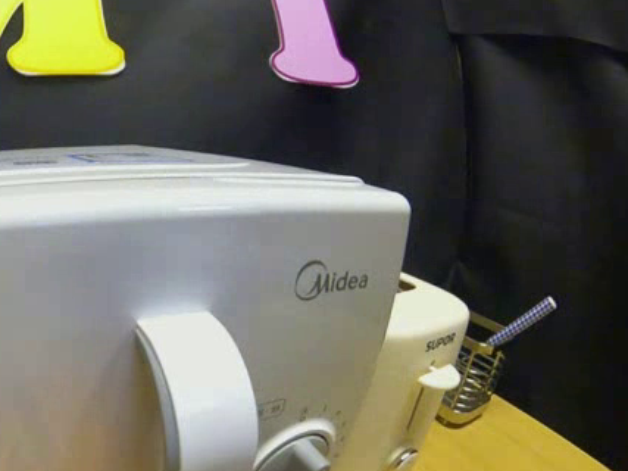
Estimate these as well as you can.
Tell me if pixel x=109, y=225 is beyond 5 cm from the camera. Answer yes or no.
Yes
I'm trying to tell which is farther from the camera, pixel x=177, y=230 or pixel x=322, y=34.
It's pixel x=322, y=34.
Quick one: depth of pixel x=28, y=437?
Somewhere near 8.5 cm.
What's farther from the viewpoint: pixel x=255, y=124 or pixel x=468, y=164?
My answer is pixel x=468, y=164.
